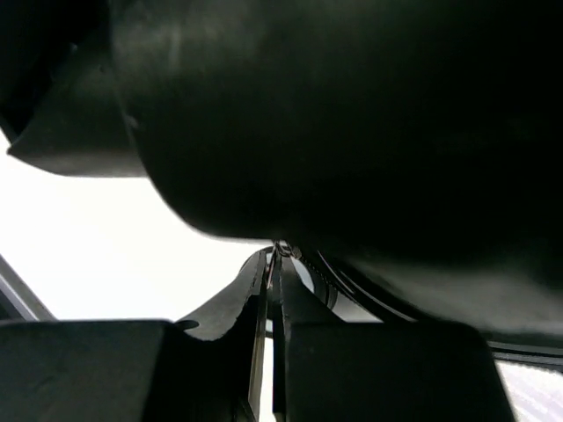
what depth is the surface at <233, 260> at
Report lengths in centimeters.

27.4 cm

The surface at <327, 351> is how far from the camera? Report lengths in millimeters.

31 mm

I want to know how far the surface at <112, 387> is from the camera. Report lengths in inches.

1.1 in

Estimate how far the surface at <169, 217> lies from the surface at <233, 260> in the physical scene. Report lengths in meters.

0.080 m

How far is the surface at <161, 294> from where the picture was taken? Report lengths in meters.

0.291 m

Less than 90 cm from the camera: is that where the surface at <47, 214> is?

Yes

